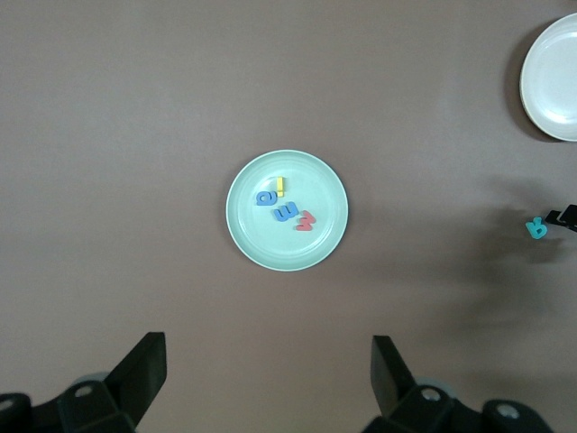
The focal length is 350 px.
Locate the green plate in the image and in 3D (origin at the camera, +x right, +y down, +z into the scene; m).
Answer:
(247,236), at (-0.074, 0.028, 0.593)

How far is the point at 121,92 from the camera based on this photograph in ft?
1.85

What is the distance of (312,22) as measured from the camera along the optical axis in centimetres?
55.8

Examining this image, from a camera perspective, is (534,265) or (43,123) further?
(534,265)

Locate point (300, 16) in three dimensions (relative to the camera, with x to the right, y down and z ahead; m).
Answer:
(0.015, -0.326, 0.556)

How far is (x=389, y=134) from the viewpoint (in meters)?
0.59

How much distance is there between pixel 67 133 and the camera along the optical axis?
0.57 metres

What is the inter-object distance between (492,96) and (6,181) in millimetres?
826

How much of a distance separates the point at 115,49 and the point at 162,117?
128mm

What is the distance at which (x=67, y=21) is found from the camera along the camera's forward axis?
54.7 centimetres

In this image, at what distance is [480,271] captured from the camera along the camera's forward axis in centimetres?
62.5

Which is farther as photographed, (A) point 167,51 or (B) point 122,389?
(A) point 167,51

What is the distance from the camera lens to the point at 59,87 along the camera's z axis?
560 mm

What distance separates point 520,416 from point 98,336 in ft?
2.25

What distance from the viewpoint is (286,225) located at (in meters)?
0.59

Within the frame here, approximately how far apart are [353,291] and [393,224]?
0.454 feet

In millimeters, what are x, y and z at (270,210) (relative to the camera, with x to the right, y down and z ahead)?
(-36, -16, 591)

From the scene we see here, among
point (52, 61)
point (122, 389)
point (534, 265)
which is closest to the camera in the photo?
point (122, 389)

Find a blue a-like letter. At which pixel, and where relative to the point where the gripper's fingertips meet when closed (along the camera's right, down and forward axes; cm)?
(266, 197), offset (-3.1, -10.1, 42.0)
